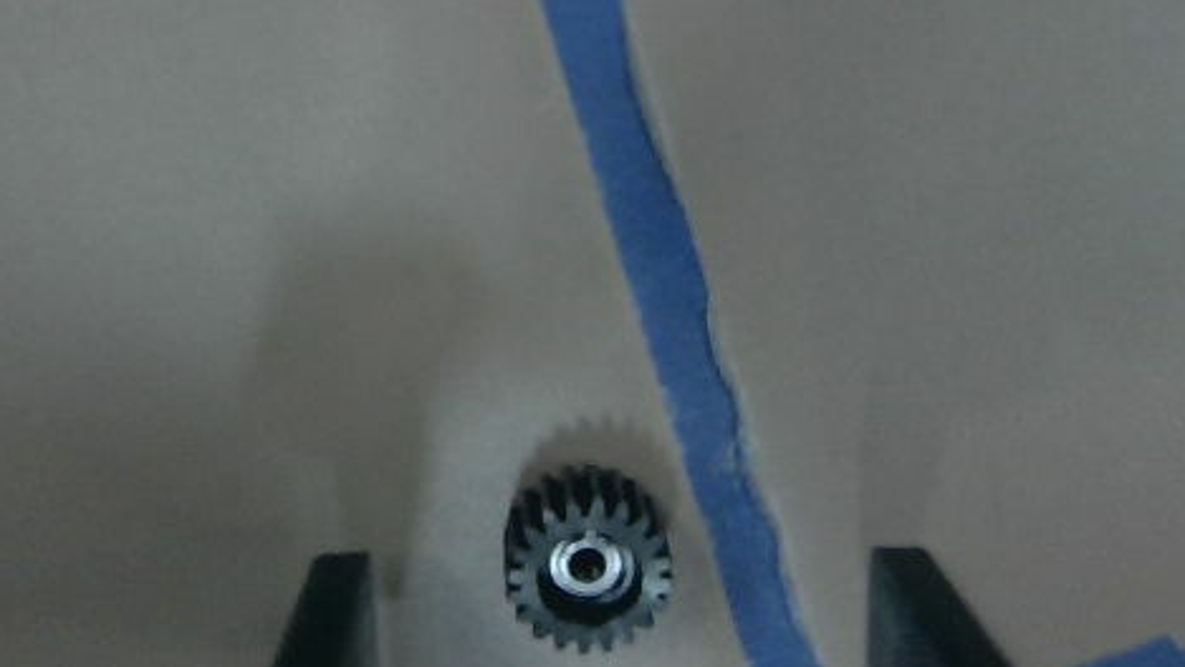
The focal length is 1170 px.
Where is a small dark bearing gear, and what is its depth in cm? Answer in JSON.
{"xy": [584, 539], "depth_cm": 15.5}
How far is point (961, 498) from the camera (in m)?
0.162
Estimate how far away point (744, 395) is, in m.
0.157
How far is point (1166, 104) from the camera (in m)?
0.153
